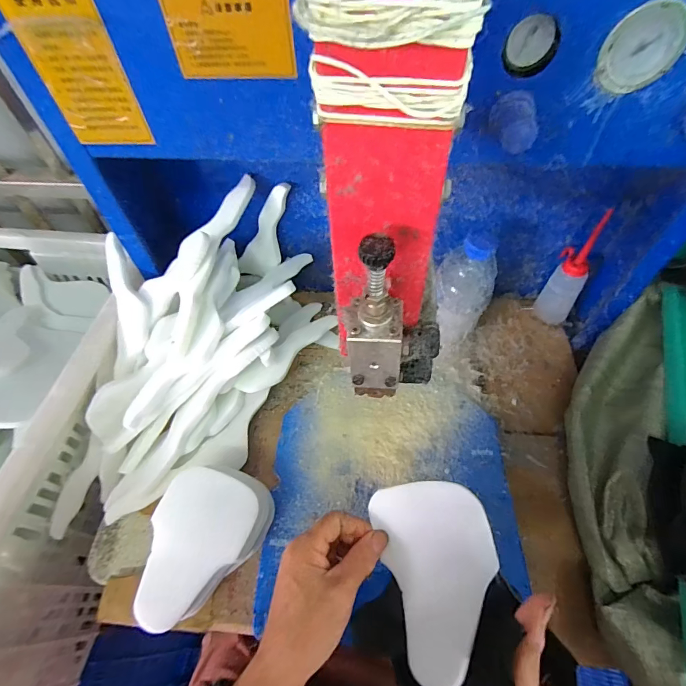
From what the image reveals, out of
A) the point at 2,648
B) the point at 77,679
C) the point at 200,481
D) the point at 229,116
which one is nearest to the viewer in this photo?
the point at 229,116

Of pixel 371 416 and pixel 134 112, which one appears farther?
pixel 371 416

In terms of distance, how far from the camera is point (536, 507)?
1.541 feet

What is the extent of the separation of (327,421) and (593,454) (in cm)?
32.9

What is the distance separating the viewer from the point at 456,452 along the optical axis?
19.87 inches

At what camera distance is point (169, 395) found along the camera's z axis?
0.482 metres

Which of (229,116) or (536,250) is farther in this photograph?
(536,250)

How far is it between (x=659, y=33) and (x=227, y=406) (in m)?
0.552

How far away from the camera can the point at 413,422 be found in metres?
0.527

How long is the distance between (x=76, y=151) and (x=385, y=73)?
0.389 metres

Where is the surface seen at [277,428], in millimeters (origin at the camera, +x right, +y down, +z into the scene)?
(-93, 122, 546)

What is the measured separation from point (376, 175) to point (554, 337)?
0.534 meters

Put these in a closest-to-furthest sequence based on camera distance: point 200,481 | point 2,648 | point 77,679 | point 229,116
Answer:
point 229,116 → point 200,481 → point 2,648 → point 77,679

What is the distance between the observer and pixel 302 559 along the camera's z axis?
0.309m

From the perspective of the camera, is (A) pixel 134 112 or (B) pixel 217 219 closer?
(A) pixel 134 112

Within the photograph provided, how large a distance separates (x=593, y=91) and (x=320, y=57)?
0.937 feet

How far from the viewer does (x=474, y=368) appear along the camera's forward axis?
1.926ft

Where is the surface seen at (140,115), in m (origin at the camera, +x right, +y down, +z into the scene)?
(-0.192, -0.216, 0.364)

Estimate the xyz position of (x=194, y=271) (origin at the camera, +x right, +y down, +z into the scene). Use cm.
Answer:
(-19.1, -9.2, 49.2)

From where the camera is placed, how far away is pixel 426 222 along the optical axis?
20.5 centimetres

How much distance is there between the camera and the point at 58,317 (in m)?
0.629

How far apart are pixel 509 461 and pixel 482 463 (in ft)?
0.126

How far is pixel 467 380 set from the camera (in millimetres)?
575
